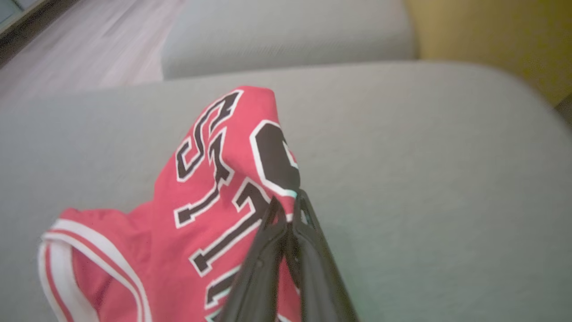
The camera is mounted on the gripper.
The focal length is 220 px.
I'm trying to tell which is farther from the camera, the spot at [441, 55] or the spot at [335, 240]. the spot at [441, 55]
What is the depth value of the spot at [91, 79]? 46.2 in
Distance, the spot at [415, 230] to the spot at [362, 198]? 2.1 in
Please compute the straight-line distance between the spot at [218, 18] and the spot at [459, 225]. 24.8 in
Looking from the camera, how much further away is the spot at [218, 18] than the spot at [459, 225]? 12.8 in
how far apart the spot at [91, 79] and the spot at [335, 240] 63.0 in
